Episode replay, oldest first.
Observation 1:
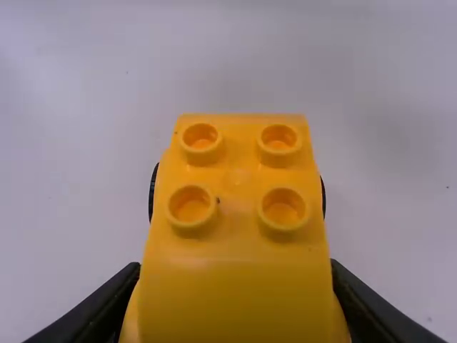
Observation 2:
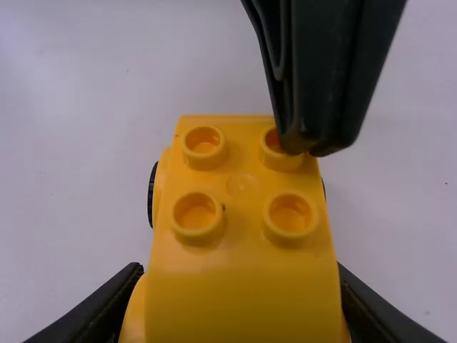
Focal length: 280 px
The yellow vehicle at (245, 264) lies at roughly 0.05m from the camera.
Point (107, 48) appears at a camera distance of 0.19m.
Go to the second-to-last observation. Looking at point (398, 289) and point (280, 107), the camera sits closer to point (398, 289).
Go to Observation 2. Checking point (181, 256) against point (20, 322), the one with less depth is point (181, 256).
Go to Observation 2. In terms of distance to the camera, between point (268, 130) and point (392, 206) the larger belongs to point (392, 206).
